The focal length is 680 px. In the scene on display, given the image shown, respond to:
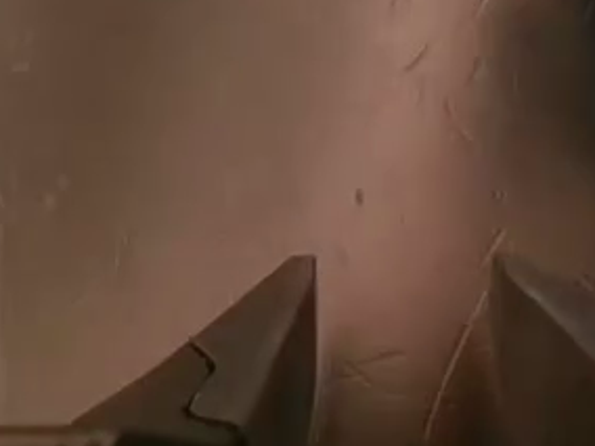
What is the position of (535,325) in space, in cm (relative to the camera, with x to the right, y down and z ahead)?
(3.0, 1.3, 8.6)

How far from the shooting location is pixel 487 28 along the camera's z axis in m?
0.154

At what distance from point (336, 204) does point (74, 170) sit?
2.38 inches

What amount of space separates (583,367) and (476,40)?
10.0 centimetres

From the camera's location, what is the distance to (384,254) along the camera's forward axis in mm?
142

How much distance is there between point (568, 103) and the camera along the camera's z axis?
146 mm

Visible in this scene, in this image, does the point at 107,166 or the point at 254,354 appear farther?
the point at 107,166

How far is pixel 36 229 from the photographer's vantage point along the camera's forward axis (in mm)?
154

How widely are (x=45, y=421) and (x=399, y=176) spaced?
8.8 cm

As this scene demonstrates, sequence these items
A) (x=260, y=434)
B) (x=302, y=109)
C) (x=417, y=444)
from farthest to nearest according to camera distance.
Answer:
(x=302, y=109) → (x=417, y=444) → (x=260, y=434)

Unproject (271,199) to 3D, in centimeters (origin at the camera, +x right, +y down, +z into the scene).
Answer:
(-0.5, -0.5, 14.9)

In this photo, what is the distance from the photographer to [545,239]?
13.8cm

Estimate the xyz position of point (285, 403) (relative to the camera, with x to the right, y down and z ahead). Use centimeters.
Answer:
(-0.1, 2.0, 7.9)

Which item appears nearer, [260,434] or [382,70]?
[260,434]

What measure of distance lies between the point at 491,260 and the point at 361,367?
0.034 m

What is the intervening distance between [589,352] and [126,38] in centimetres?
13.3

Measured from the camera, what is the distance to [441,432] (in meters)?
0.130

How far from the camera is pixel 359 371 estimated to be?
0.444ft

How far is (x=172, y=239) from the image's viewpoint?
0.149m

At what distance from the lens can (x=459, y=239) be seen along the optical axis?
140 mm

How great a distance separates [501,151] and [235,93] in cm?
6.2

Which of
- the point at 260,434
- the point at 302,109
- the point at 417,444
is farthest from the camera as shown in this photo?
the point at 302,109
